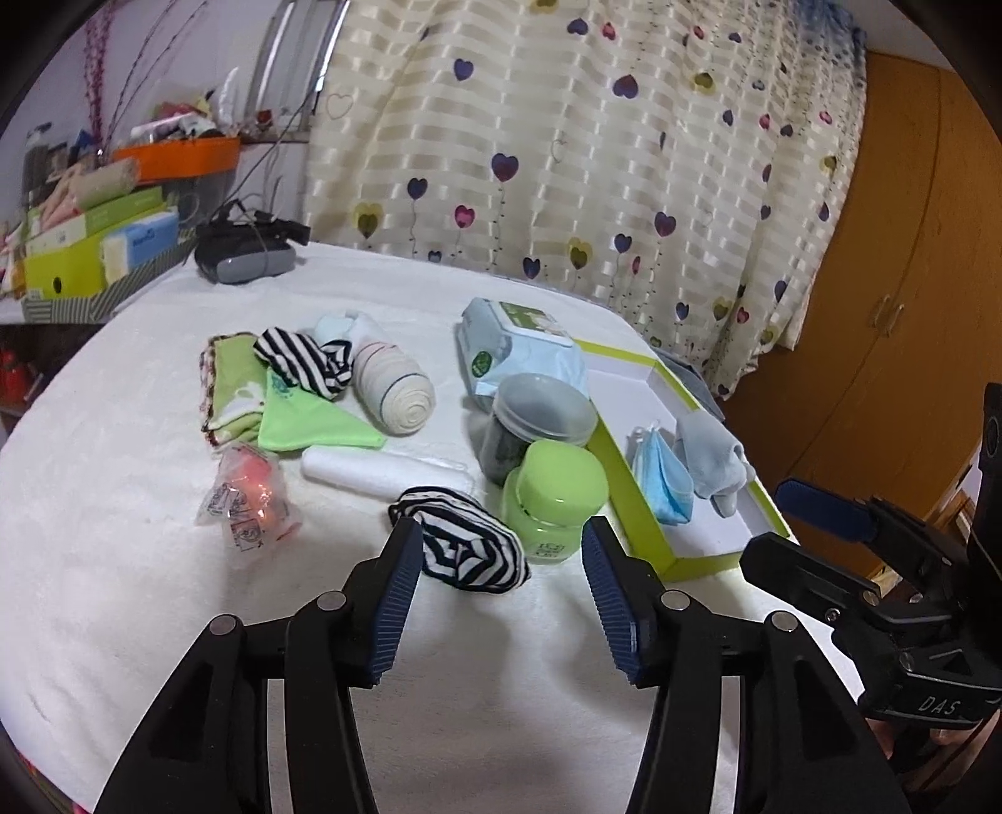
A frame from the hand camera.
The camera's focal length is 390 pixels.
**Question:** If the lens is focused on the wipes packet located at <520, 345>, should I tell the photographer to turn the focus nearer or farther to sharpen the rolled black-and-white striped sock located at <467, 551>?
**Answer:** nearer

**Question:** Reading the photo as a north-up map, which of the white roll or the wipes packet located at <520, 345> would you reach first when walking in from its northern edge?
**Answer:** the wipes packet

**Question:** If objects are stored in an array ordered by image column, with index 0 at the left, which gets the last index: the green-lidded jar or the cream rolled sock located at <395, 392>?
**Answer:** the green-lidded jar

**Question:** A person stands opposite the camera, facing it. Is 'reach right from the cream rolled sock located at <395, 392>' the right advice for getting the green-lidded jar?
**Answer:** no

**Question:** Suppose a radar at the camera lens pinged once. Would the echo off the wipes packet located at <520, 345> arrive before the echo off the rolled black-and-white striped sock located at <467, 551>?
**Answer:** no

